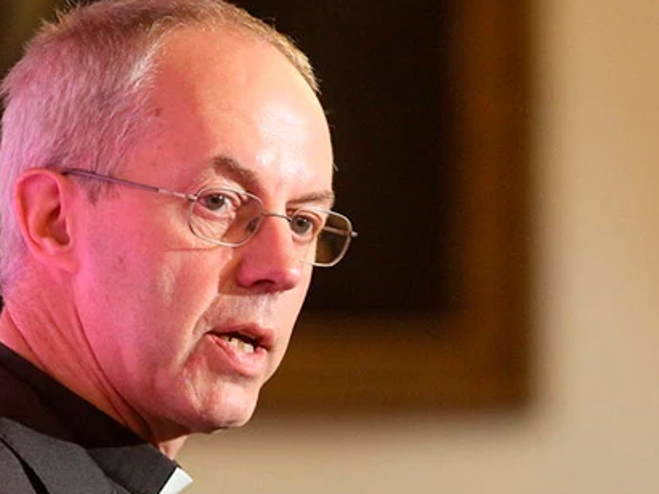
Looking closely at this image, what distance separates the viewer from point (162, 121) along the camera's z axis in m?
5.12

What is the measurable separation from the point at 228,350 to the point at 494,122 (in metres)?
6.63

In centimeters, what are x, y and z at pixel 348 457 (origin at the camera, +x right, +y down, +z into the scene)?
(6, 68, 1175)

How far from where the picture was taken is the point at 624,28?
39.4 ft

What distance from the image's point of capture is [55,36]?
536cm

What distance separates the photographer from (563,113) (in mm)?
11937

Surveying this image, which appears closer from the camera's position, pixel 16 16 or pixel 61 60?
pixel 61 60

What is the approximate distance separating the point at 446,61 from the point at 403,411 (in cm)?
113

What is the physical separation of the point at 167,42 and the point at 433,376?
21.4ft

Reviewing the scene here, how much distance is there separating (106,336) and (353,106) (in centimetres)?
666

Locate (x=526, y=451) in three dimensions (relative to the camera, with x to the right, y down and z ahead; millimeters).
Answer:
(637, 661, 11803)

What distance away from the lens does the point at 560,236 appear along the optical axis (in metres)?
11.9

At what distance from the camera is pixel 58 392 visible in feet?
16.6

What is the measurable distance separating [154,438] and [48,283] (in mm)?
270

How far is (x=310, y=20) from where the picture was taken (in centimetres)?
1167

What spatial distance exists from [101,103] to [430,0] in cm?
667

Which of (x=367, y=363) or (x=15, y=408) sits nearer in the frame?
(x=15, y=408)

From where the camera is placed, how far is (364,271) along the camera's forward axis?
1177 centimetres

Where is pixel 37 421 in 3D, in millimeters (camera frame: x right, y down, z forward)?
(-391, 233, 4917)

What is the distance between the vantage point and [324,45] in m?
11.7

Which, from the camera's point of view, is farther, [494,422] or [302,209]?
[494,422]
